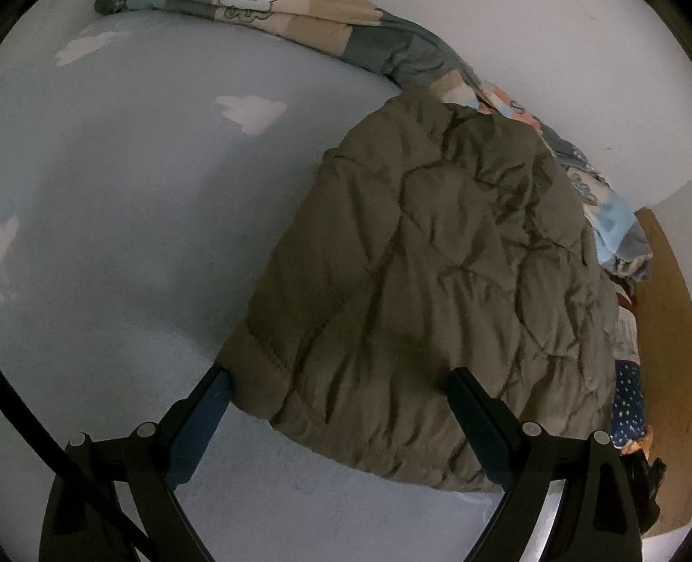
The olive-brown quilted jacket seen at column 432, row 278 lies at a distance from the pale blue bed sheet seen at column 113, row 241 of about 20 centimetres.
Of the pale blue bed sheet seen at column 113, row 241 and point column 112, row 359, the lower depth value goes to point column 112, row 359.
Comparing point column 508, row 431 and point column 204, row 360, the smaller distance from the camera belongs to point column 508, row 431.
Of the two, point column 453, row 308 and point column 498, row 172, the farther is point column 498, row 172.
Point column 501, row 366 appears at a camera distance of 13 centimetres.
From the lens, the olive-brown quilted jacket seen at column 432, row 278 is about 13 centimetres away.
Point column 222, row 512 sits 11 centimetres from the camera.
